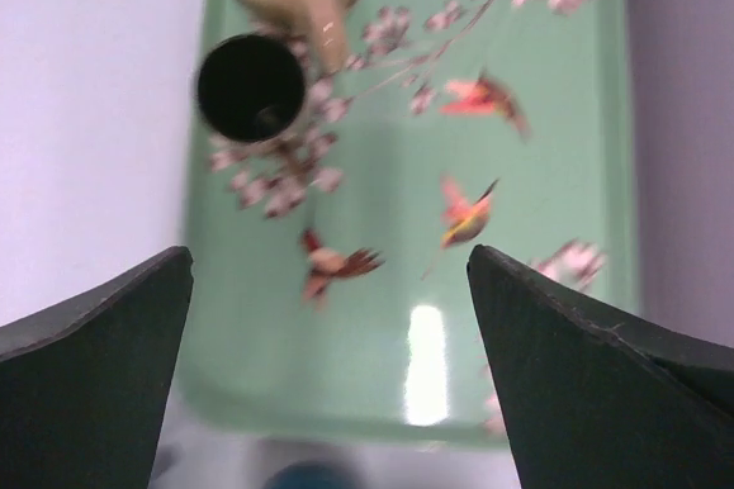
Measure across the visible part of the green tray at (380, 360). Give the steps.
Physical size ≈ 31.2 cm
Edge pixels: (192, 169), (631, 169)
Size in pixels = 631 − 192 = 439 px
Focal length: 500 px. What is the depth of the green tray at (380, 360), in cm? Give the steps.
Depth = focal length × physical size / size in pixels = 500 × 31.2 / 439 = 35.5 cm
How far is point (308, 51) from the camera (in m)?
0.371
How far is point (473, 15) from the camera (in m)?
0.370
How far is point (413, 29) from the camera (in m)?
0.371
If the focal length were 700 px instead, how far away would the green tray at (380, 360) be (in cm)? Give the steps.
Depth = focal length × physical size / size in pixels = 700 × 31.2 / 439 = 49.7 cm
